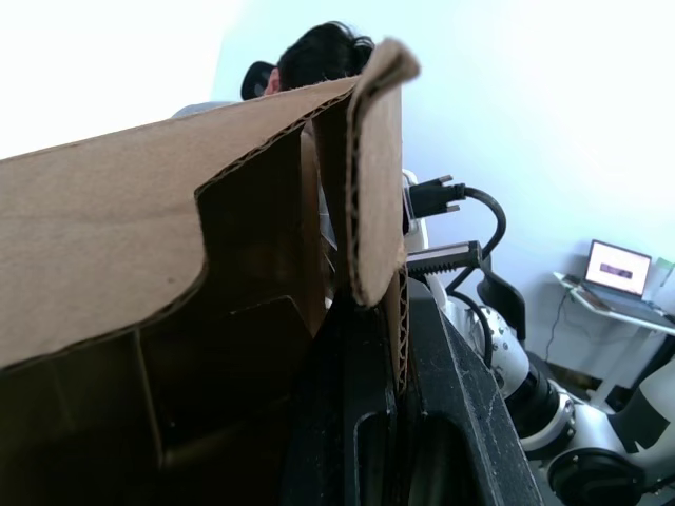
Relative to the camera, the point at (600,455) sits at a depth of 31.1 centimetres.
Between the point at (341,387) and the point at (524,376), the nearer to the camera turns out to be the point at (341,387).
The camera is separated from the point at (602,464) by 30.9 centimetres.
